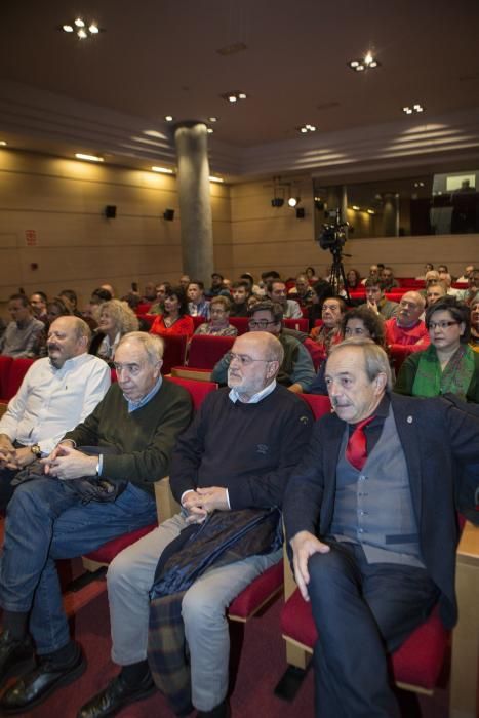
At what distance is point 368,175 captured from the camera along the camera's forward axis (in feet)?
38.9

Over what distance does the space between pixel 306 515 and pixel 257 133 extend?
412 inches

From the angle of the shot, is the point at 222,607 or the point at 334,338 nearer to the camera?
the point at 222,607

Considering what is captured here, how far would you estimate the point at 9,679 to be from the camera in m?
1.85

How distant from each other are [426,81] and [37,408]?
26.1ft

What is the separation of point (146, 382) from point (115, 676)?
1.14 metres

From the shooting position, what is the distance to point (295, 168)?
11555mm

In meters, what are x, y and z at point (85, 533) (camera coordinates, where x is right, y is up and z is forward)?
(-0.62, -0.71, 1.97)

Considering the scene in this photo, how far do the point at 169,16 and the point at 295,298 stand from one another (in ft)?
13.1

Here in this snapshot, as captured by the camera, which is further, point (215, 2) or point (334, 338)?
point (215, 2)

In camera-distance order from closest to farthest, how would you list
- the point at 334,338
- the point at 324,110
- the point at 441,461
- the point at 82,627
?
1. the point at 441,461
2. the point at 82,627
3. the point at 334,338
4. the point at 324,110

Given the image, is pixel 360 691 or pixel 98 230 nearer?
pixel 360 691

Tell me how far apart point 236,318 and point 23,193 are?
18.3 feet

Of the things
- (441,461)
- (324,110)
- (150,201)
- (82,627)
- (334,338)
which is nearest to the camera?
(441,461)

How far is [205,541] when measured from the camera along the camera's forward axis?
1700mm

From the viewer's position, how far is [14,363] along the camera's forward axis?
10.5ft

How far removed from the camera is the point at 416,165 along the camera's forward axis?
11.1 meters

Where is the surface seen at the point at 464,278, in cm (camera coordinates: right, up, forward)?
(415, 149, 898)

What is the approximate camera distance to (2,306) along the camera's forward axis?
26.6 ft

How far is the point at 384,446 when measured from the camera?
1.62m

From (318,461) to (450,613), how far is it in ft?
1.95

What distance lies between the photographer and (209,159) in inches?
433

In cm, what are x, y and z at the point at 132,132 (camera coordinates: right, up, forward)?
(-196, 417, 896)
